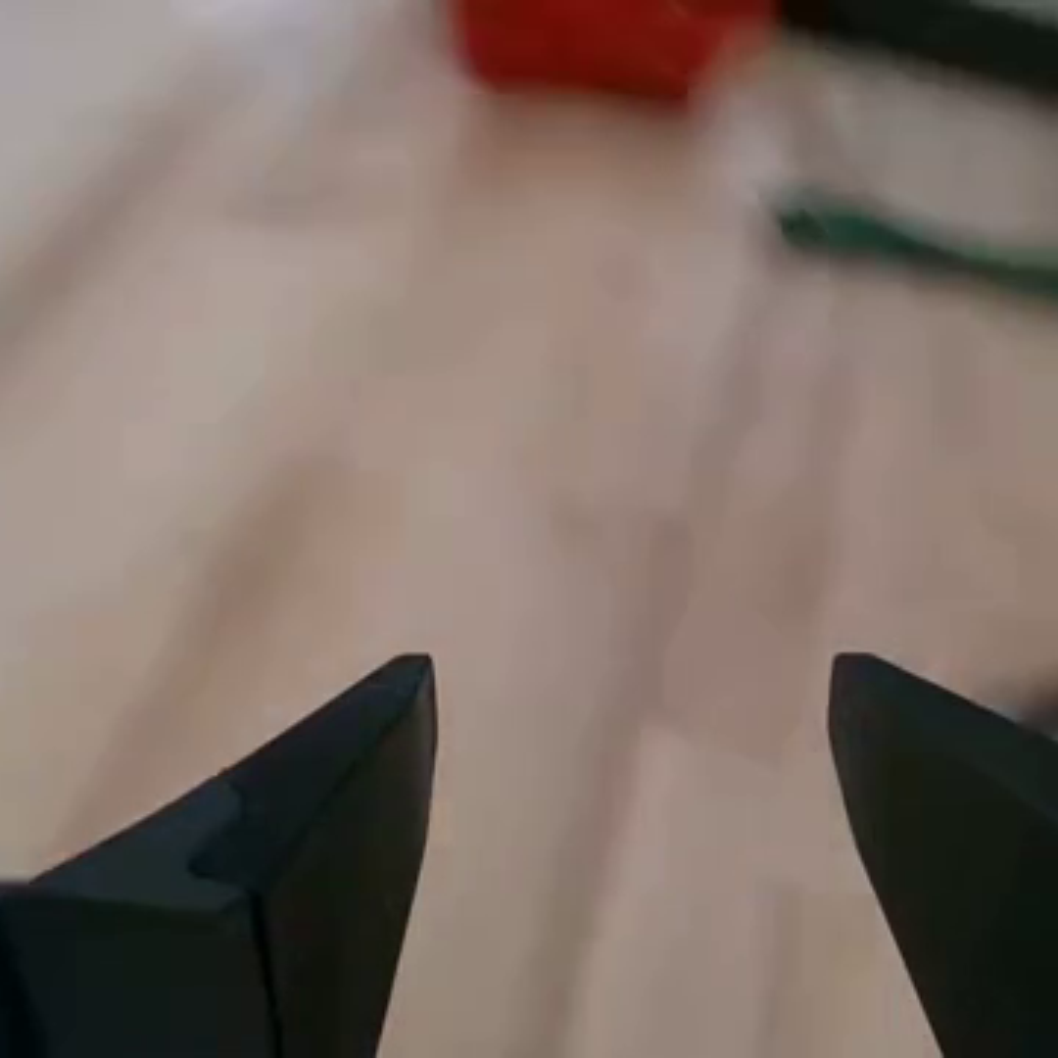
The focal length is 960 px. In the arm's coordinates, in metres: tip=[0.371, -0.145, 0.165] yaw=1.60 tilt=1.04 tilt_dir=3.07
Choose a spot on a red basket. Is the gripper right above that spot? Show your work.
Red basket: pixel (615, 45)
Where the gripper would land: (484, 1030)
Error right in the picture ~ 0.036 m
Error up in the picture ~ 0.408 m
Picture right, in the arm's axes = (cos(yaw), sin(yaw)) = (cos(1.60), sin(1.60)) = (-0.029, 1.000)
Picture up, in the arm's axes = (-sin(yaw), cos(yaw)) = (-1.000, -0.029)
Move = error right * picture right + error up * picture up = 0.036 * (-0.029, 1.000) + 0.408 * (-1.000, -0.029) = (-0.409, 0.024) m
New position = tip + move = (0.371, -0.145) + (-0.409, 0.024) = (-0.038, -0.121) m
Distance to move = sqrt((-0.409)**2 + 0.024**2) = 0.410 m
Lined up (within 0.02 m)? 0.410 >= 0.02, so no
